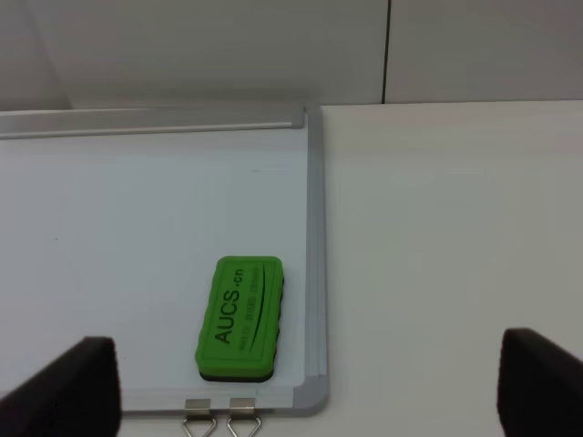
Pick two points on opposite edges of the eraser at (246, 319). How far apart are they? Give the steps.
Physical size: about 5.7 cm
Edges: (205, 314), (279, 323)
Size in the image = sqrt((279 - 205)^2 + (323 - 314)^2) = 75 px
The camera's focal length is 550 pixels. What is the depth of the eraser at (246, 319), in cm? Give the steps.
Distance = focal length * physical size / size in the image = 550 * 5.7 / 75 = 41.8 cm
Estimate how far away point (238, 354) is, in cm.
40.1
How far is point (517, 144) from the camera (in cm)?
58.6
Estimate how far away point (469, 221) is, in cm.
51.4
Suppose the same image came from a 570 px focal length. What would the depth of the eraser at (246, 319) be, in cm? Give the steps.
Distance = focal length * physical size / size in the image = 570 * 5.7 / 75 = 43.3 cm
